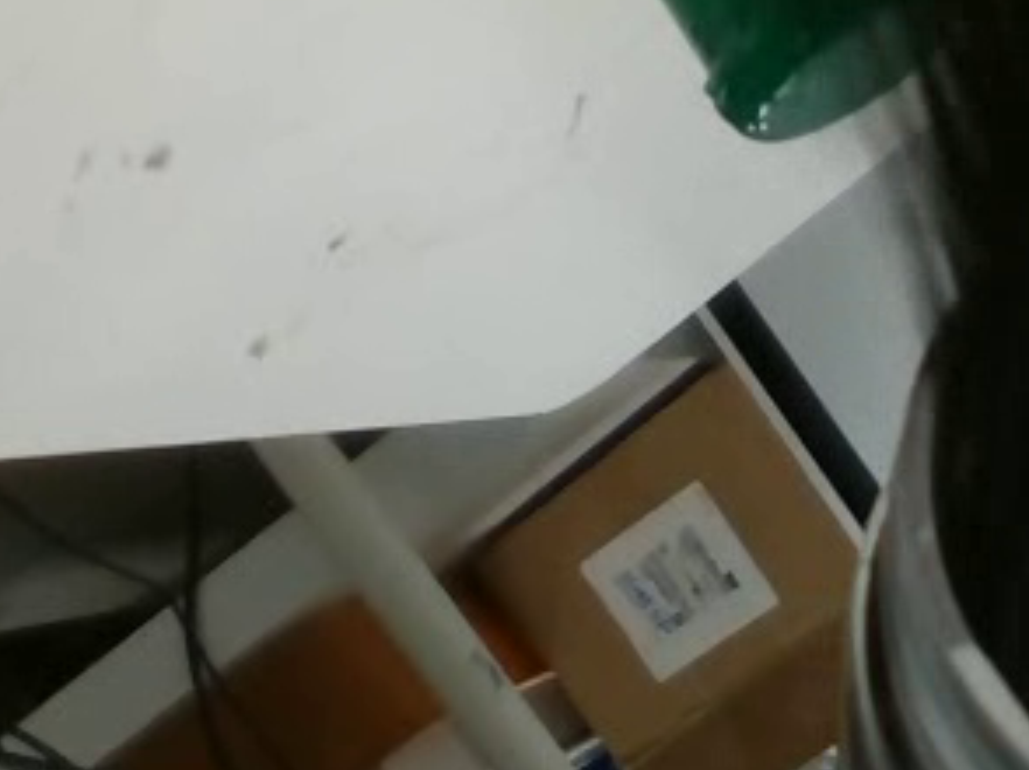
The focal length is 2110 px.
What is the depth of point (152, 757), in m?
1.335
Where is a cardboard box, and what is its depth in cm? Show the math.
Position in the image: (677, 579)
Opposite edges: (597, 456), (811, 755)
Size in the image = √((811 − 597)² + (755 − 456)²) = 368 px
Actual size ≈ 24.2 cm
Distance from the camera = focal length × actual size ÷ size in the image = 2110 × 24.2 ÷ 368 = 138.8 cm
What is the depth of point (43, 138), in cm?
38.1
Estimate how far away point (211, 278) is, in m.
0.486
